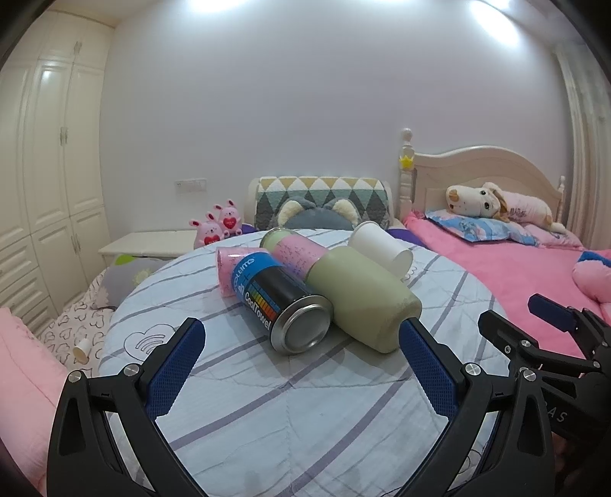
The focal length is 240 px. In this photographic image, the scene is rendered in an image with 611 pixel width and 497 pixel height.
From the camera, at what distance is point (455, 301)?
0.257m

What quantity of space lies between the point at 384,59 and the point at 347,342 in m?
1.471

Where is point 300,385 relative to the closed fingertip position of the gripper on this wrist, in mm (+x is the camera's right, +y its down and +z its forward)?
(0, 74, 37)

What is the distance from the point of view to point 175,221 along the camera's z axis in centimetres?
143.8

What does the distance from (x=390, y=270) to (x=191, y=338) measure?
275mm

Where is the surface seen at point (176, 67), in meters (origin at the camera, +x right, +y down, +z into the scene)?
(-0.818, -1.205, 1.030)

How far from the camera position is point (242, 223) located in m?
1.113

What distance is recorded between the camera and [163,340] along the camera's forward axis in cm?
20.3

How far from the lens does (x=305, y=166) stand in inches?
49.19

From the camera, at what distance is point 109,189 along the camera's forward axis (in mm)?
1384

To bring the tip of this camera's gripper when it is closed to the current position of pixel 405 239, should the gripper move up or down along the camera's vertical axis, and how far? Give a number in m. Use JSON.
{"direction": "up", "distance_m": 0.081}

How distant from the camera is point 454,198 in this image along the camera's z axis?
100.7 centimetres

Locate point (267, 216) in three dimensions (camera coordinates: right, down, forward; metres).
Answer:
(-0.161, -0.165, 1.131)

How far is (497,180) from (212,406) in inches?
68.68

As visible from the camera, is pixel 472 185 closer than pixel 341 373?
No

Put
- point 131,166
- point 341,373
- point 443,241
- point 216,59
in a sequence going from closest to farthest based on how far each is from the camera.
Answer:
point 341,373 < point 443,241 < point 216,59 < point 131,166

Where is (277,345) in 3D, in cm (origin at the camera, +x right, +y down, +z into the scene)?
(-2.1, 8.1, 19.1)

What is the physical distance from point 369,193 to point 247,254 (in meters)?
0.967

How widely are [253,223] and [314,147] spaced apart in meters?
0.534

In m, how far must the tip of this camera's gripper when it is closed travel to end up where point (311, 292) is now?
0.076

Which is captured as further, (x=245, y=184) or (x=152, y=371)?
(x=245, y=184)

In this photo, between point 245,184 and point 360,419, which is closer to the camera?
point 360,419

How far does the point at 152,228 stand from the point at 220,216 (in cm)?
88.7

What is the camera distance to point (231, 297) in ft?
0.956

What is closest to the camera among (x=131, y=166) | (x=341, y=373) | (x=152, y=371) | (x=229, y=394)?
(x=152, y=371)

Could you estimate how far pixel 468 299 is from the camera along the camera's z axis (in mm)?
258

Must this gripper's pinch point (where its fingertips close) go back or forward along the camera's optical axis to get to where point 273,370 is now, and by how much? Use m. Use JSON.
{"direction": "forward", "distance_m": 0.052}
